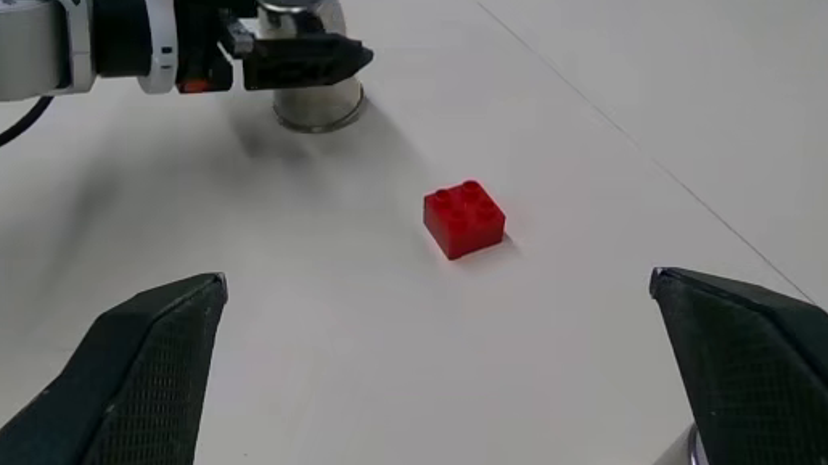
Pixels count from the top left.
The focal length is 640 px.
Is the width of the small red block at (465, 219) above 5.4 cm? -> No
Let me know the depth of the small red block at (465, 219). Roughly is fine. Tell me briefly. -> Maybe 31 cm.
